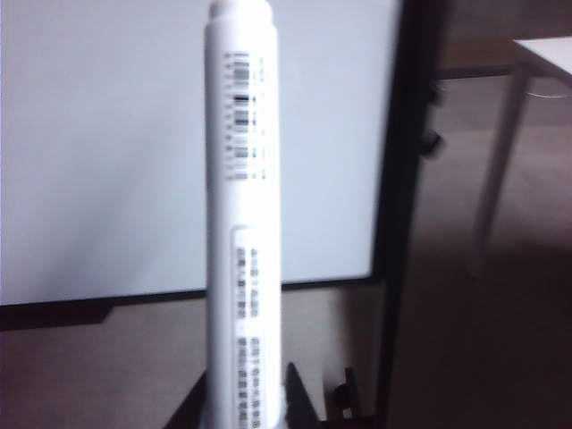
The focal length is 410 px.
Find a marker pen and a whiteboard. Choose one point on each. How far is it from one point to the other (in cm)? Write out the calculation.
Marker pen: pixel (242, 223), depth ≈ 7.5 cm
Whiteboard: pixel (107, 160), depth ≈ 38.7 cm
Gap in the image plane ≈ 17.3 cm
Depth gap = 38.7 - 7.5 = 31.2 cm
Straight-line distance = √(gap in the image plane² + depth gap²) = √(17.3² + 31.2²) = 35.7 cm
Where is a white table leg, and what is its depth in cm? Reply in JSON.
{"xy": [500, 152], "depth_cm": 120.8}
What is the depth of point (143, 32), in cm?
32.4
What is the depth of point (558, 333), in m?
1.22
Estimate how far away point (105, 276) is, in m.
0.47
